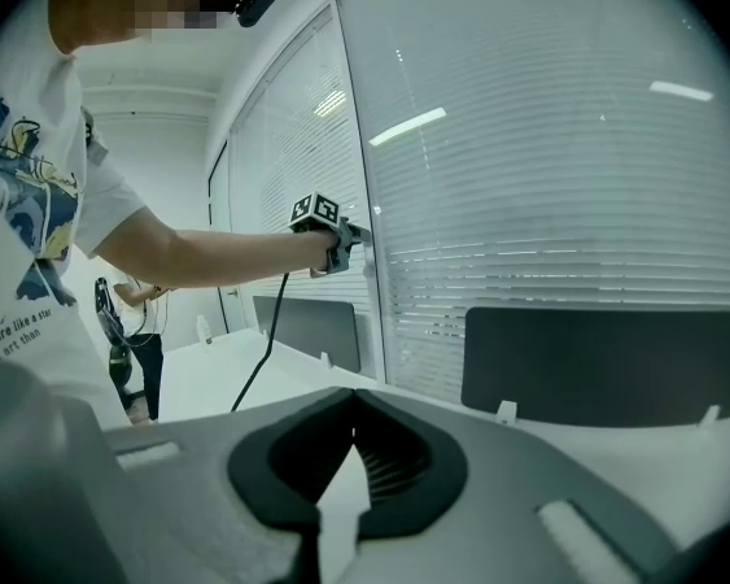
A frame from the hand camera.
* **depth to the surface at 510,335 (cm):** 32.5
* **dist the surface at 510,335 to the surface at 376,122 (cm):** 62.2
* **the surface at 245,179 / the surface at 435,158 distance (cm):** 114.2
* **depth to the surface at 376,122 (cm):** 45.1
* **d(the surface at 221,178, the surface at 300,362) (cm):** 174.6
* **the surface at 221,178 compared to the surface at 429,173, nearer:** surface at 429,173
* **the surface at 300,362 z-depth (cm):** 74.5
